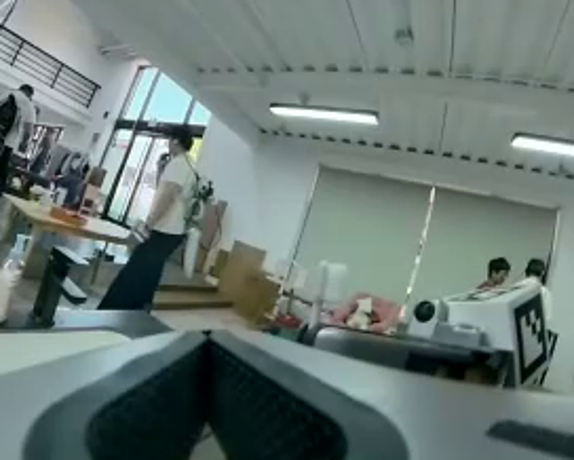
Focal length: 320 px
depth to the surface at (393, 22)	1.87 metres
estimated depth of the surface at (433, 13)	1.68 metres
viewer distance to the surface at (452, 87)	2.26 metres
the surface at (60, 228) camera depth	1.74 metres
